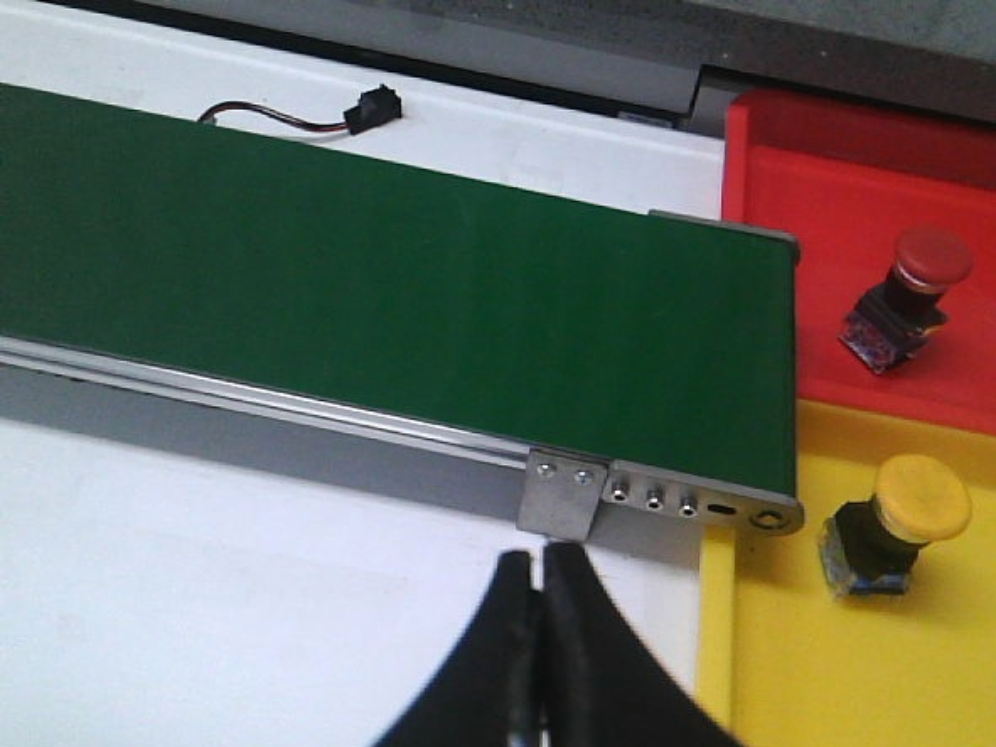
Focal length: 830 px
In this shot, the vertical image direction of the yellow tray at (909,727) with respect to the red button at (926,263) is down.
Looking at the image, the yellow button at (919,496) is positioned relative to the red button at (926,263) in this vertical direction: down.
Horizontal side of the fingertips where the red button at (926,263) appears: right
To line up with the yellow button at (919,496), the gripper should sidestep right.
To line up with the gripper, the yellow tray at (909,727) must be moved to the left in this image.
